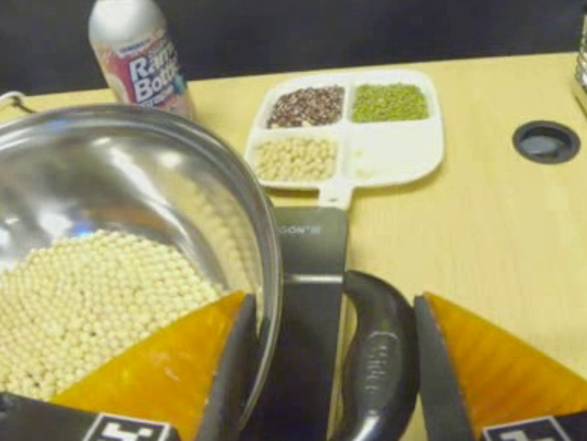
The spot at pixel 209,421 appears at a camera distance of 0.09 m.
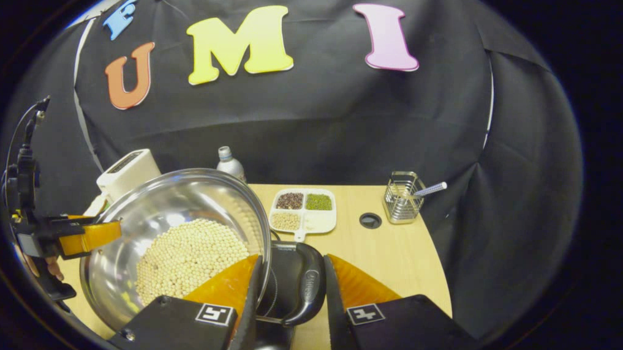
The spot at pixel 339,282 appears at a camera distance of 0.10 m.
